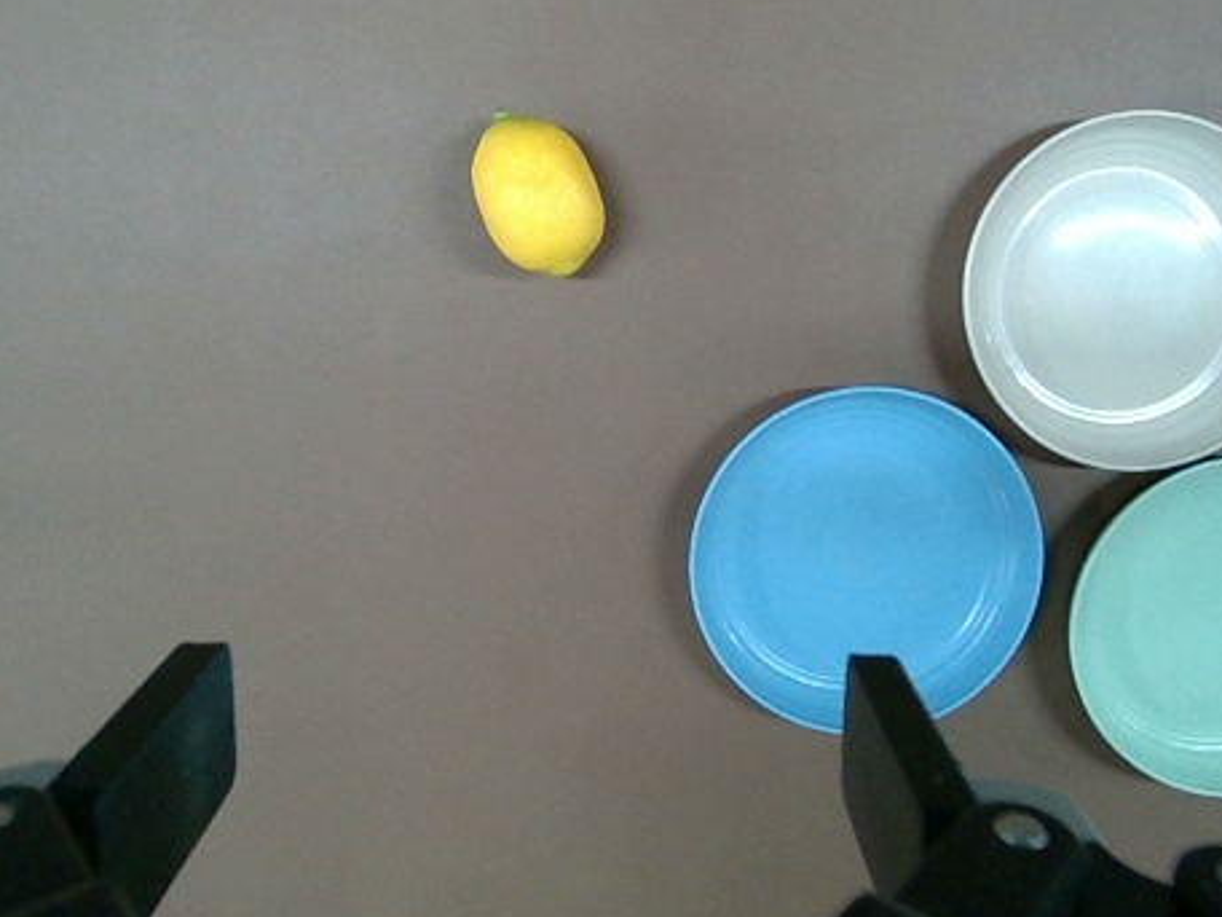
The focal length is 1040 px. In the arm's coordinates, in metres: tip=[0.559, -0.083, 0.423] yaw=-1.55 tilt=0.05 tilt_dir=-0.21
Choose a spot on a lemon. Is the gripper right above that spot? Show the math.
Lemon: pixel (534, 186)
Spot straight below the gripper: (581, 391)
Gap right in the picture ≈ -0.021 m
Gap up in the picture ≈ 0.111 m
Picture right, in the arm's axes = (cos(yaw), sin(yaw)) = (cos(-1.55), sin(-1.55)) = (0.021, -1.000)
Picture up, in the arm's axes = (-sin(yaw), cos(yaw)) = (1.000, 0.021)
Move = gap right * picture right + gap up * picture up = -0.021 * (0.021, -1.000) + 0.111 * (1.000, 0.021) = (0.111, 0.023) m
New position = tip + move = (0.559, -0.083) + (0.111, 0.023) = (0.670, -0.060) m
Length of the move = sqrt(0.111^2 + 0.023^2) = 0.113 m
Lined up (within 0.02 m)? 0.113 >= 0.02, so no
